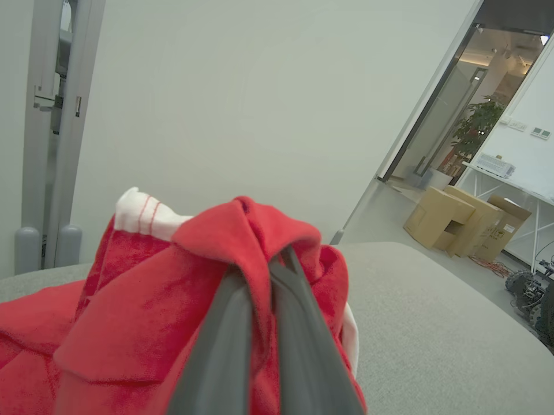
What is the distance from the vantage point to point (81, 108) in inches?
19.24

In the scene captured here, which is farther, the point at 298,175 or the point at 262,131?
the point at 298,175

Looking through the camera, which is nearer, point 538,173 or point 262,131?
point 262,131

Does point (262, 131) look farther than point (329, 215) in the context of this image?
No

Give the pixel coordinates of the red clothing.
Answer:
(145, 323)

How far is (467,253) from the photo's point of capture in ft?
7.833

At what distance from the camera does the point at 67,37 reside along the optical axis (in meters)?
0.435

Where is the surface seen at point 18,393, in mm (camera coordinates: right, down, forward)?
(-156, 113, 145)

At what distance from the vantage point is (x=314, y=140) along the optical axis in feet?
2.709

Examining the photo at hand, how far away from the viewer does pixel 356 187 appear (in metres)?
1.047

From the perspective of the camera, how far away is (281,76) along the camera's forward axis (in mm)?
667

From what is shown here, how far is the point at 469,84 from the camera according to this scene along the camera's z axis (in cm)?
377.8

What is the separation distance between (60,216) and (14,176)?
111 millimetres

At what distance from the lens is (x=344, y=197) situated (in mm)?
1042

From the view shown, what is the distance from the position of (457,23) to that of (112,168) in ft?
3.424

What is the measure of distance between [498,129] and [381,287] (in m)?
3.181

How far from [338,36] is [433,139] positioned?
3942 millimetres

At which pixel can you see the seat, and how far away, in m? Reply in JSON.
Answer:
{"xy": [433, 323], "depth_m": 0.533}

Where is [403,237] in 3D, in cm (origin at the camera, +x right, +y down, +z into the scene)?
(100.7, 24.3, 232.1)
